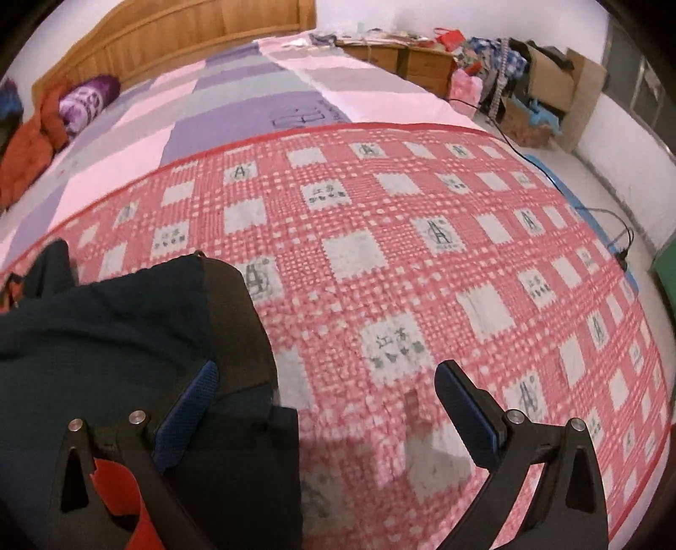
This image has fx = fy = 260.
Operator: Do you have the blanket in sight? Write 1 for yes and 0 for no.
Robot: 1
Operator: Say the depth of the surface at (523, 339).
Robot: The camera is 0.160 metres from the surface at (523, 339).
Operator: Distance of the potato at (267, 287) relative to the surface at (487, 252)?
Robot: I can't tell, because I don't see any potato.
